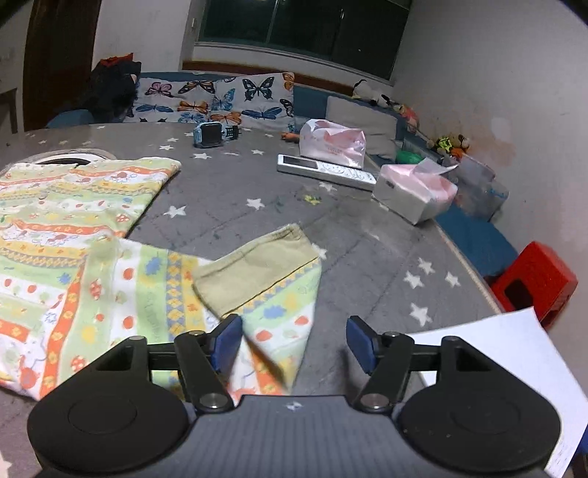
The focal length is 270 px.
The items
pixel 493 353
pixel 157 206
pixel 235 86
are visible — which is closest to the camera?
pixel 493 353

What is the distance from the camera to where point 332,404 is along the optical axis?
0.055 metres

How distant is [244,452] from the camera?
4.0 centimetres

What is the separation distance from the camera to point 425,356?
85mm

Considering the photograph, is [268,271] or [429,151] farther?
[429,151]

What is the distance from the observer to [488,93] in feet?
4.275

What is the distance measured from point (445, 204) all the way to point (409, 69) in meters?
2.674

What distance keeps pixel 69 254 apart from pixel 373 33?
3218mm

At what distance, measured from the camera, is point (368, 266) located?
0.255 m

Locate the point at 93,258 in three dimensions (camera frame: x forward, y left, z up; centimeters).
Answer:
(15.9, 14.4, -0.3)

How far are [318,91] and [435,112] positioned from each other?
3.334 feet

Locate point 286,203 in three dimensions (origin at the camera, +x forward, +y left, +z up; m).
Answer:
(0.313, 0.008, 0.058)

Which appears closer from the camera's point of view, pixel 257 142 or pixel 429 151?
pixel 257 142

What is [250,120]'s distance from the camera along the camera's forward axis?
1.678 m

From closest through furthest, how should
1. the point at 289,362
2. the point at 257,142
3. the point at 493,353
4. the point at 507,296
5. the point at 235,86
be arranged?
1. the point at 289,362
2. the point at 493,353
3. the point at 257,142
4. the point at 507,296
5. the point at 235,86

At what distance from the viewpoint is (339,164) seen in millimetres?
482

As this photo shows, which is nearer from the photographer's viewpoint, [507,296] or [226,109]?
[507,296]

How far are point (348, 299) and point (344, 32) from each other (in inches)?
119.07

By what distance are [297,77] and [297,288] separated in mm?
2395

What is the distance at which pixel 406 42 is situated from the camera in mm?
2081

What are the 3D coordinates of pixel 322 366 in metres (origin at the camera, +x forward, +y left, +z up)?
(0.163, -0.018, -0.071)

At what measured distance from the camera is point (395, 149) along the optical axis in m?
1.874

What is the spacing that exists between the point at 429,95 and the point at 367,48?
939 mm
